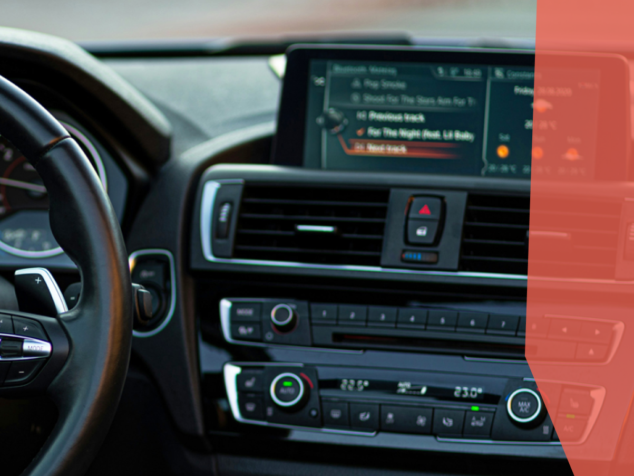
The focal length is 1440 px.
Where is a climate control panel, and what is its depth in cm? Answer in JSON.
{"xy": [400, 403], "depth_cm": 98.9}
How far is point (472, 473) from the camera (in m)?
1.00
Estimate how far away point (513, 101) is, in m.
1.00
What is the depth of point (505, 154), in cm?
100.3
